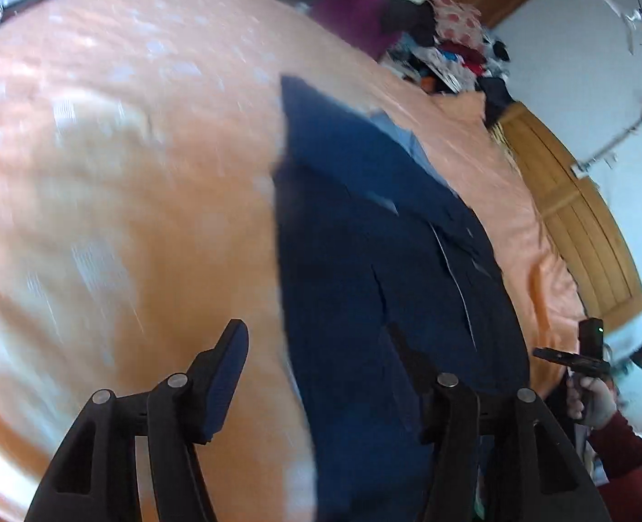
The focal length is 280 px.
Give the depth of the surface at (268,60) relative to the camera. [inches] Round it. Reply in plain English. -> Maybe 14 in.
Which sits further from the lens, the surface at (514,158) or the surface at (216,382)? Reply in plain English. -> It's the surface at (514,158).
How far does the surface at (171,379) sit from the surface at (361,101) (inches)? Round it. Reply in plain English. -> 22 in or so.
